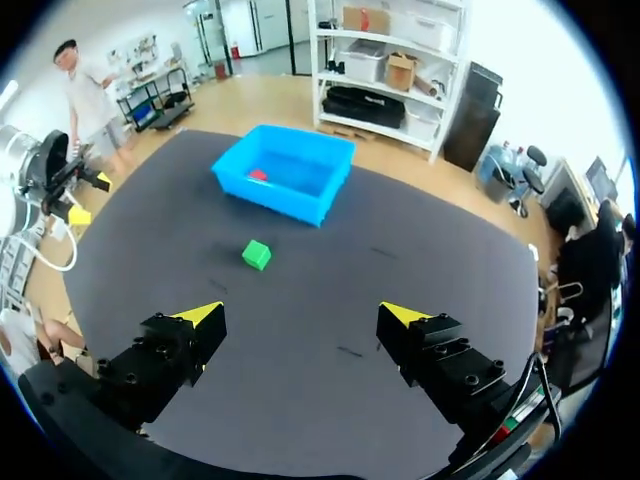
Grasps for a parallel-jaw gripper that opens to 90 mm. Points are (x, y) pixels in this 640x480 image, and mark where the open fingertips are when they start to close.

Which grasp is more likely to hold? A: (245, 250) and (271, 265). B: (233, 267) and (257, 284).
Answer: A

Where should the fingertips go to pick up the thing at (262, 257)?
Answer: [[236, 259], [280, 253]]

